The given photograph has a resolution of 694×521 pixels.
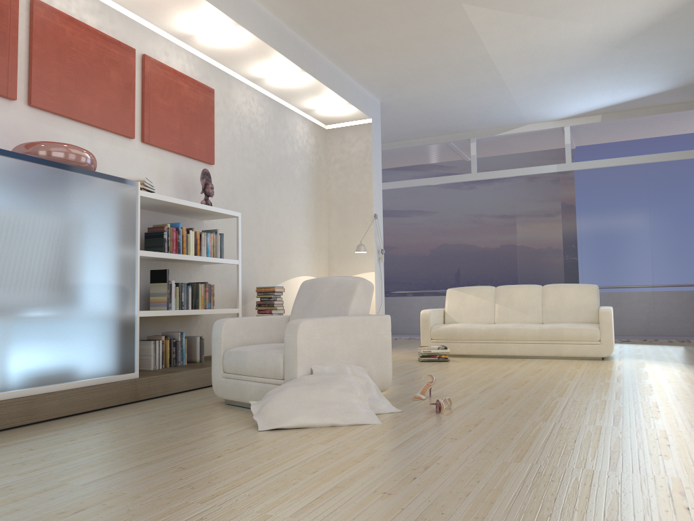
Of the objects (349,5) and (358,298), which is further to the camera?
(349,5)

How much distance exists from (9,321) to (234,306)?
10.4 feet

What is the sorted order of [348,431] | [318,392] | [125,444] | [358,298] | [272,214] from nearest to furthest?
[125,444], [348,431], [318,392], [358,298], [272,214]

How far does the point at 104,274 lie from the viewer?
3990 mm

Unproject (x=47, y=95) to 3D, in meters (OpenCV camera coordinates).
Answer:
(-2.19, -1.20, 4.40)

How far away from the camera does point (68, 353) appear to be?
3.71 meters

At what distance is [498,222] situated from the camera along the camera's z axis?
1597 centimetres

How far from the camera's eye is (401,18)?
244 inches

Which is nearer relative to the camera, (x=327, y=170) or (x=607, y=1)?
(x=607, y=1)

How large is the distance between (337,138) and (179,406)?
545cm

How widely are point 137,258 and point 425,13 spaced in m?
3.85

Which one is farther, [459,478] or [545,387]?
[545,387]

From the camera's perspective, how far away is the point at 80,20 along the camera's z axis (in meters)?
4.75

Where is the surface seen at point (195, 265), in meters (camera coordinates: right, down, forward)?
(-1.49, 0.05, 5.90)

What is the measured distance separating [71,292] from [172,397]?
1.10 metres

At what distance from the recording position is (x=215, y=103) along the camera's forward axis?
248 inches

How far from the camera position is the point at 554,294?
7.32 metres

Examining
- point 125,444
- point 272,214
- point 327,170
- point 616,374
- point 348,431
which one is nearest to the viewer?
point 125,444

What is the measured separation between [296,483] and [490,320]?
568 centimetres

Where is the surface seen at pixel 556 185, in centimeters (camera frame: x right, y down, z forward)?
(343, -122, 982)

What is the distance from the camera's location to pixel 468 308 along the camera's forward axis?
25.2 ft

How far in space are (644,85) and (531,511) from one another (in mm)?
7970

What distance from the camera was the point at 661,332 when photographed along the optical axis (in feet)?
29.7
